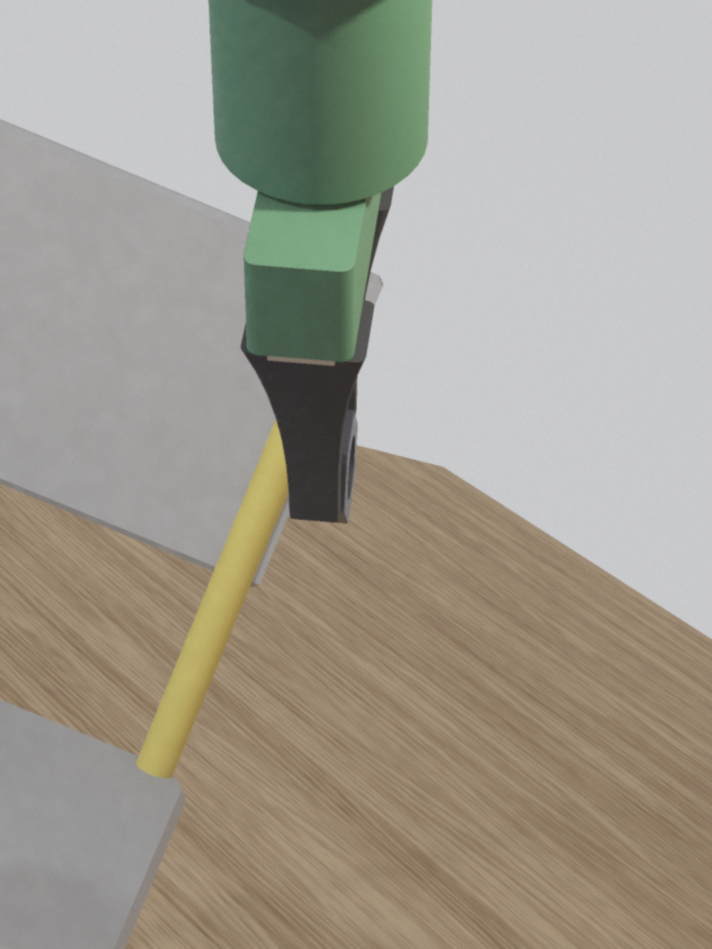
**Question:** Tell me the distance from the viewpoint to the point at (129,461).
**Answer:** About 177.8 centimetres

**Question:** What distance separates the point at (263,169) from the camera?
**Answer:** About 66.2 centimetres

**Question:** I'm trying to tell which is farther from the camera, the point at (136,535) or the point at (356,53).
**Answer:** The point at (136,535)

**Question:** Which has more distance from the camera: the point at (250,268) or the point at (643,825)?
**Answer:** The point at (643,825)

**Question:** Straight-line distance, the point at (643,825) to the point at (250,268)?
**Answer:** About 337.1 centimetres

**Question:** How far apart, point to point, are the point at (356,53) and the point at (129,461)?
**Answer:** About 116.2 centimetres

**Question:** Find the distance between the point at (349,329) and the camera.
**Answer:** About 66.7 centimetres

